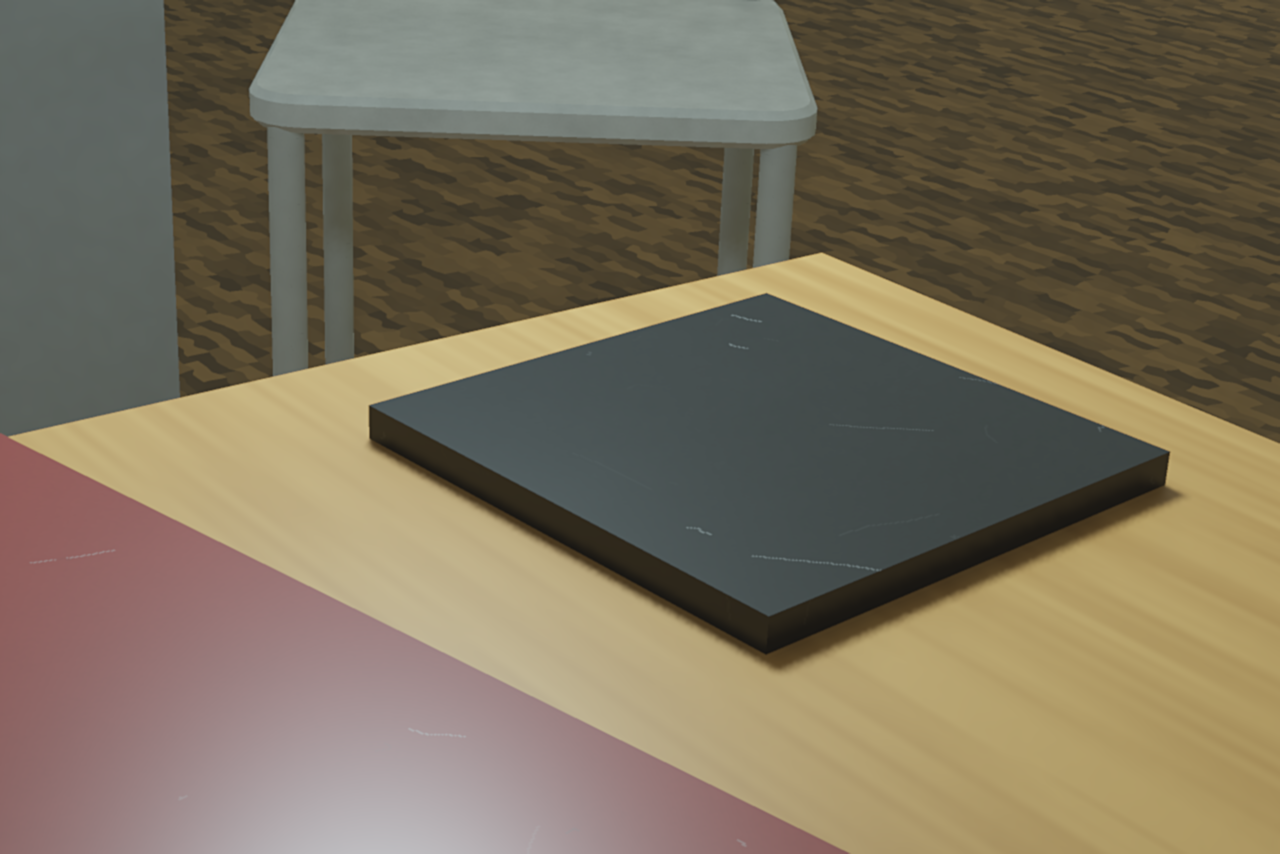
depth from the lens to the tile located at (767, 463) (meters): 0.33
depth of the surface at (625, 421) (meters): 0.34
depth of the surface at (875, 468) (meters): 0.33
